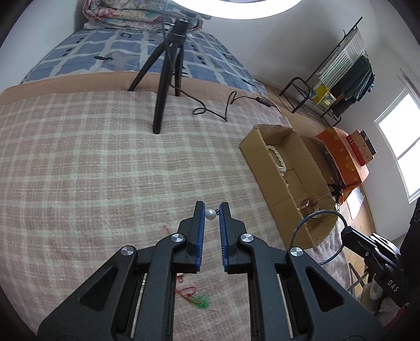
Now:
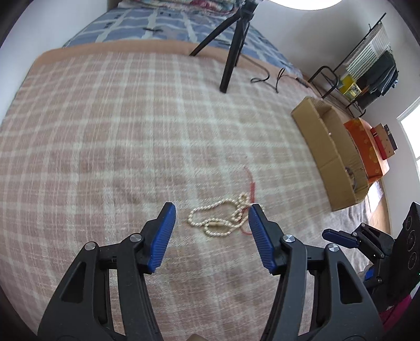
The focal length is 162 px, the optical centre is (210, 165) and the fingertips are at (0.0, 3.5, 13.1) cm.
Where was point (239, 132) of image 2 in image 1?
[163, 184]
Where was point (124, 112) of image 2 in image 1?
[55, 170]
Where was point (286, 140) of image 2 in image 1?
[225, 182]
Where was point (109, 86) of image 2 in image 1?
[46, 137]
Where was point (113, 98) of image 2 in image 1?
[48, 153]
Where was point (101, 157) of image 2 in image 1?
[39, 216]
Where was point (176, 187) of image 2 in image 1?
[96, 248]
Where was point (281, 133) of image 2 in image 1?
[220, 174]
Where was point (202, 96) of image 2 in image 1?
[128, 143]
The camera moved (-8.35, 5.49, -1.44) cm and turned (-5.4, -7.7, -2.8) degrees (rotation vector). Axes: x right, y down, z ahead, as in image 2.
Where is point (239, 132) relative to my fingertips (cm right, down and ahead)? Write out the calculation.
In image 1: (163, 184)
Lens distortion: small
Corrected for the turn = (163, 184) rotated by (5.4, 7.7, 2.8) degrees = (186, 167)
Shift in x = 186 - 239 = -53 px
Pixels from centre = 186 - 210 = -24 px
Depth = (focal length * move right - pixels from centre * move ahead) / shift = (162 * (-8.35) - (-24) * (-1.44)) / (-53) = (-1352.7 - 34.56) / (-53) = -1387.26 / (-53) = 26.2 cm
Right of the camera = (x - centre x) * depth / focal length = (239 - 210) * 26.2 / 162 = 4.7 cm
Down from the camera = (y - centre y) * depth / focal length = (132 - 165) * 26.2 / 162 = -5.3 cm
Offset = (right, down, depth) - fingertips = (4.7, -5.3, 26.2) - (0.0, 3.5, 13.1) = (4.7, -8.8, 13.1) cm
Between the fingers? no
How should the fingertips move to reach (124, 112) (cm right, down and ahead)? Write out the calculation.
In image 1: (55, 170)
Lens distortion: too large to triangulate
Depth ≈ 19.5 cm
Right of the camera ≈ -12.0 cm
Down from the camera ≈ -7.3 cm
Offset = (right, down, depth) - fingertips = (-12.0, -7.3, 19.5) - (0.0, 3.5, 13.1) = (-12.0, -10.8, 6.4) cm
Between the fingers? no
